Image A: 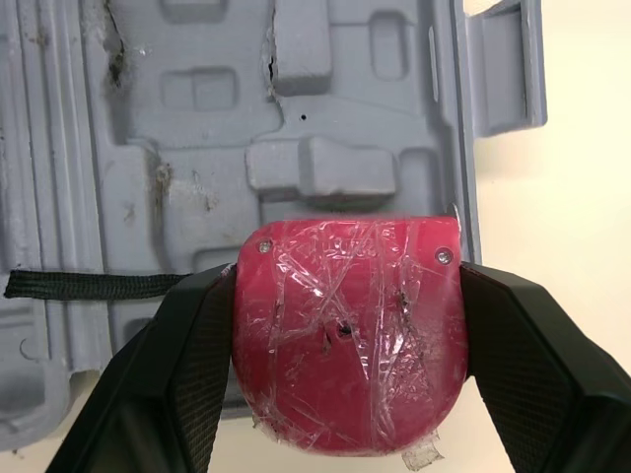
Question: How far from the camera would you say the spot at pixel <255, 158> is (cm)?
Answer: roughly 12.2 centimeters

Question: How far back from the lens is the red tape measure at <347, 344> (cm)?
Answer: roughly 8.9 centimeters

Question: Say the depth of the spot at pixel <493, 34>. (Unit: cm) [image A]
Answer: roughly 11.9 centimeters

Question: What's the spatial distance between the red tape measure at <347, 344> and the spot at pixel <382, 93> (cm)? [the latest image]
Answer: roughly 8.9 centimeters

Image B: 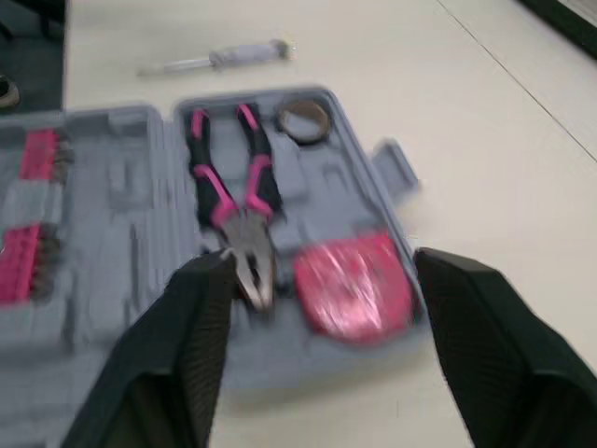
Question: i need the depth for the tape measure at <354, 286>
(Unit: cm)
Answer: roughly 18.5 centimeters

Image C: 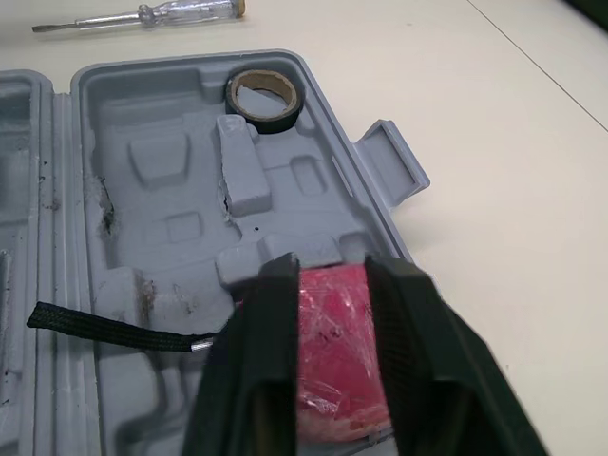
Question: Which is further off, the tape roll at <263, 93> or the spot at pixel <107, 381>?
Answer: the tape roll at <263, 93>

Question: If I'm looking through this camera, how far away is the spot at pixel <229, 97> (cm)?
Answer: roughly 19.1 centimeters

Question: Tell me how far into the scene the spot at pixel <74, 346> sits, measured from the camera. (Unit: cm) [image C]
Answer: roughly 11.5 centimeters

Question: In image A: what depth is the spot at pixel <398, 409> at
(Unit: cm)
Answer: roughly 8.6 centimeters

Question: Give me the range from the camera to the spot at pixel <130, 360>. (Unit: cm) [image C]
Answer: roughly 11.7 centimeters

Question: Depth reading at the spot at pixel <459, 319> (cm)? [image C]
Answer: roughly 6.8 centimeters

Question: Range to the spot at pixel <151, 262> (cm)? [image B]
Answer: roughly 18.9 centimeters

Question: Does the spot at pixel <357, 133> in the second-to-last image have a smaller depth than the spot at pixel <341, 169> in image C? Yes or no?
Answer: no

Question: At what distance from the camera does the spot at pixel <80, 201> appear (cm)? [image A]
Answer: roughly 10.8 centimeters

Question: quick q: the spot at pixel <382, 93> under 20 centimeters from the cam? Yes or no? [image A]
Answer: yes

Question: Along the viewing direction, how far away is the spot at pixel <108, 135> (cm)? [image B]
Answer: roughly 25.3 centimeters

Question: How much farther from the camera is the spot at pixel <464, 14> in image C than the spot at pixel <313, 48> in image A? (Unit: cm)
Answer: 20.1 centimeters

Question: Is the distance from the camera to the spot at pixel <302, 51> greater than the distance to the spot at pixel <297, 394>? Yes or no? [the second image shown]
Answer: yes

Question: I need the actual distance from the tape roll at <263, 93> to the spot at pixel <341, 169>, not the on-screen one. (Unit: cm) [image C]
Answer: roughly 7.3 centimeters

